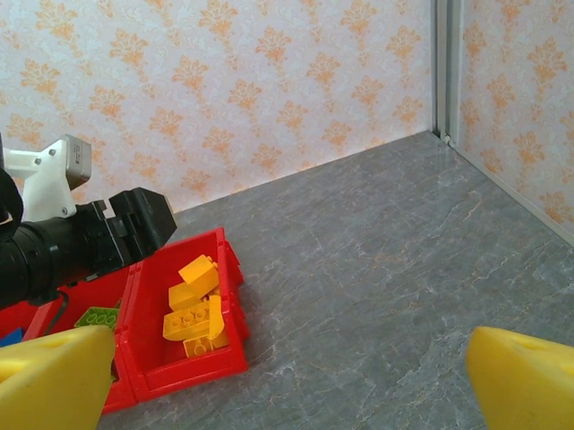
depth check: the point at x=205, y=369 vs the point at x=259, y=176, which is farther point at x=259, y=176
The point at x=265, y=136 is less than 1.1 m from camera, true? Yes
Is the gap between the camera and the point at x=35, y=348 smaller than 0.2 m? Yes
